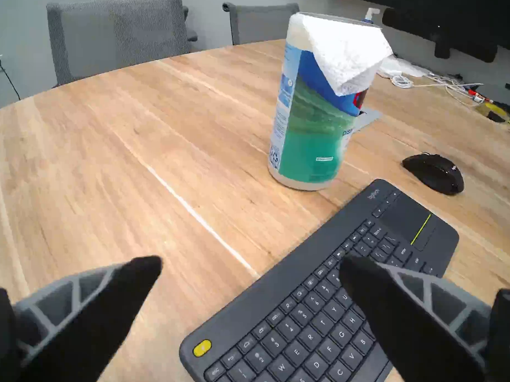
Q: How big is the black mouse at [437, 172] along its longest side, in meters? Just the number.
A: 0.101
